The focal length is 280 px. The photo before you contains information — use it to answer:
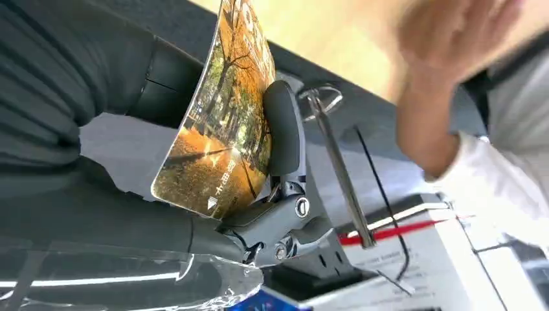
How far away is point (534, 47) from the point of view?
540mm

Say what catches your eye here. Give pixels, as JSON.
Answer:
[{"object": "card", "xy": [221, 124]}]

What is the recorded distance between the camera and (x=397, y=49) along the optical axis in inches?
17.01

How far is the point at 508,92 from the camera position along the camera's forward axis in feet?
1.975

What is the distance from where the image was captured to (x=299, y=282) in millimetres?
859
